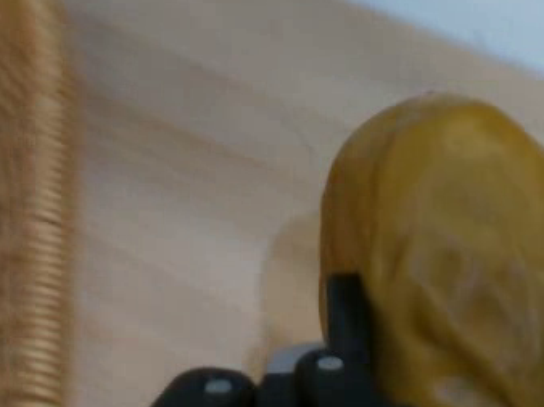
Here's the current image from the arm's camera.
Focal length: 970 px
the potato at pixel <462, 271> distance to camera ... 17 cm.
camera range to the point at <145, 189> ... 34 cm.
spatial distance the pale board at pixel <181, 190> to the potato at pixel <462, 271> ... 19 cm.
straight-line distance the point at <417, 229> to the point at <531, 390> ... 3 cm.
